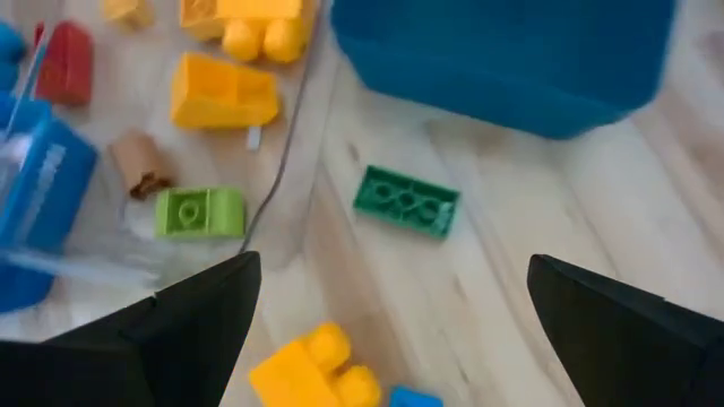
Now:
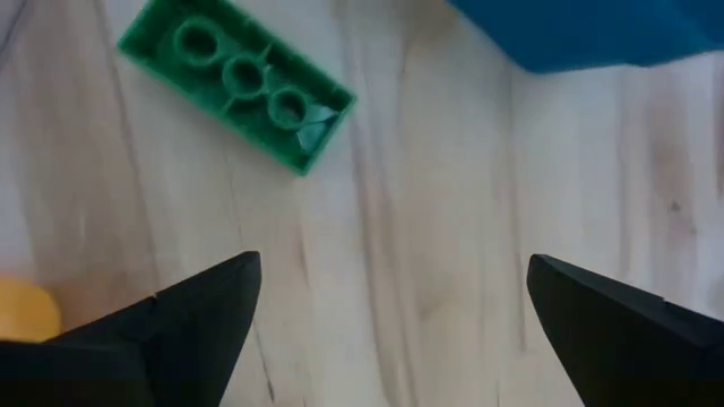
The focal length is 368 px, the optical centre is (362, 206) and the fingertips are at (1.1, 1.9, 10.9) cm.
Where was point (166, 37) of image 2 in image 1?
[367, 194]
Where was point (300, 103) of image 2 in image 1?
[434, 204]
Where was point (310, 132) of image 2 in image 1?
[443, 217]
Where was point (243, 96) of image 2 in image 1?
[406, 209]
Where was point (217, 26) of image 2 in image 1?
[388, 183]
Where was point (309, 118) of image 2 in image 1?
[440, 210]
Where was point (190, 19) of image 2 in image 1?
[375, 184]
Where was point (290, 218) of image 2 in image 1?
[445, 266]
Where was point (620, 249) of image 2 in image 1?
[701, 231]
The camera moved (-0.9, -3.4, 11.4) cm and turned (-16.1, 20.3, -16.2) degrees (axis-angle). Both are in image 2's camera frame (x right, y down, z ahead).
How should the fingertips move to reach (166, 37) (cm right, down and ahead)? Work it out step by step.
Match in image 1: (367, 194)
Lens distortion: small
Corrected for the turn = (367, 194) rotated by (16.1, -20.3, 16.2) degrees = (249, 65)
Disparity in x = 249 - 166 = 83 px
Pixels from centre = 249 - 362 = -113 px
Depth = (focal length · move right - pixels from centre · move ahead) / disparity = (368 · (-0.9) - (-113) · 11.4) / 83 = (-331.2 - (-1288.2)) / 83 = 957 / 83 = 11.5 cm
Right of the camera = (x - centre x) · depth / focal length = (166 - 362) · 11.5 / 368 = -6.1 cm
Down from the camera = (y - centre y) · depth / focal length = (37 - 206) · 11.5 / 368 = -5.3 cm
From the fingertips = (right, down, depth) - fingertips = (-6.1, -5.3, 11.5) - (1.1, 1.9, 10.9) = (-7.2, -7.2, 0.6) cm
Between the fingers? no
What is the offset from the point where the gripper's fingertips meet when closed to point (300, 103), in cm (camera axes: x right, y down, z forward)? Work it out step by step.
Match in image 1: (434, 204)
Lens distortion: small
Corrected for the turn = (434, 204) rotated by (16.1, -20.3, 16.2) degrees = (316, 101)
Disparity in x = 316 - 300 = 16 px
Pixels from centre = 316 - 362 = -46 px
Depth = (focal length · move right - pixels from centre · move ahead) / disparity = (368 · (-0.9) - (-46) · 11.4) / 16 = (-331.2 - (-524.4)) / 16 = 193.2 / 16 = 12.1 cm
Right of the camera = (x - centre x) · depth / focal length = (300 - 362) · 12.1 / 368 = -2.0 cm
Down from the camera = (y - centre y) · depth / focal length = (103 - 206) · 12.1 / 368 = -3.4 cm
From the fingertips = (right, down, depth) - fingertips = (-2.0, -3.4, 12.1) - (1.1, 1.9, 10.9) = (-3.1, -5.3, 1.2) cm
Between the fingers? no
